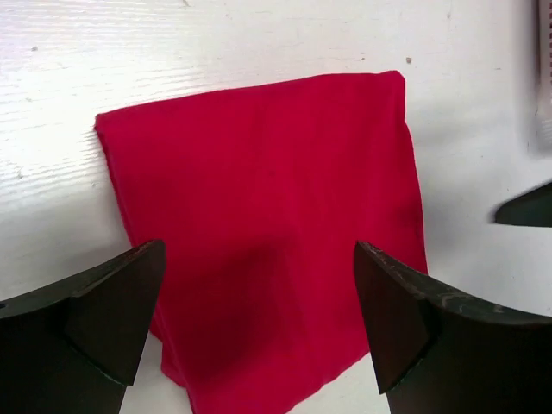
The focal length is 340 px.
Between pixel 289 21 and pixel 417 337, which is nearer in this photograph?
pixel 417 337

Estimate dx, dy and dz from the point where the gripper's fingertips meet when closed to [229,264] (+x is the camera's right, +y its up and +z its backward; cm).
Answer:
(-1.9, -1.6, -5.8)

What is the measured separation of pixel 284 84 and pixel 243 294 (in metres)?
0.14

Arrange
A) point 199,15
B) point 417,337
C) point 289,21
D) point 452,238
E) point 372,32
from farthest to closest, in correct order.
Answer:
point 452,238
point 372,32
point 289,21
point 199,15
point 417,337

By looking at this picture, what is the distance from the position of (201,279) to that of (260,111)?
0.11 m

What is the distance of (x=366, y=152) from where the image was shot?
26.4 cm

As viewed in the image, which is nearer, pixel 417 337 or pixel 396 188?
pixel 417 337

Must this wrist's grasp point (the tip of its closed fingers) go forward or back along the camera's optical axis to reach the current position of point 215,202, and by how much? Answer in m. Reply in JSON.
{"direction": "forward", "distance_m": 0.051}

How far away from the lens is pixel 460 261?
36.9 cm

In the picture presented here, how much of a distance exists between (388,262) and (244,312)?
0.404 ft

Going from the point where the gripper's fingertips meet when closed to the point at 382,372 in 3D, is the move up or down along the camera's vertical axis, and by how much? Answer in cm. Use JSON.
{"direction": "down", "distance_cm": 3.7}

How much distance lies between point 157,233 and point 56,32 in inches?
4.74

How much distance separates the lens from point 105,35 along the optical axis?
0.625 feet

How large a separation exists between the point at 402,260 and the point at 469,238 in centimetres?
13.8

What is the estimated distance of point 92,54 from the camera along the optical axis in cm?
18.8

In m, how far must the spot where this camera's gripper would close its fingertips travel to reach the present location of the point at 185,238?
0.06

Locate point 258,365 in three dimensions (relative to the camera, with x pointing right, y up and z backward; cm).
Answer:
(-0.7, -10.1, -22.0)

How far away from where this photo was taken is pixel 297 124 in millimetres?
229

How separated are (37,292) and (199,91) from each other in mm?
164

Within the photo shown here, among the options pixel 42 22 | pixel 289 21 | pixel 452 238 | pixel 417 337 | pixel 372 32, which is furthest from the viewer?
pixel 452 238

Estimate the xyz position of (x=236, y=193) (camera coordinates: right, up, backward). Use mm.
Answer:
(-20, 10, -207)

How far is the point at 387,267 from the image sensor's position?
0.11 m

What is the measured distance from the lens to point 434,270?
349 mm

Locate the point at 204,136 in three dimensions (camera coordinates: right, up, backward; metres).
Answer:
(-0.037, 0.042, -0.195)

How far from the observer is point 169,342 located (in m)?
0.19

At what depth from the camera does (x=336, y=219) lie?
252 millimetres

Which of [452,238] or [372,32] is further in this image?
[452,238]
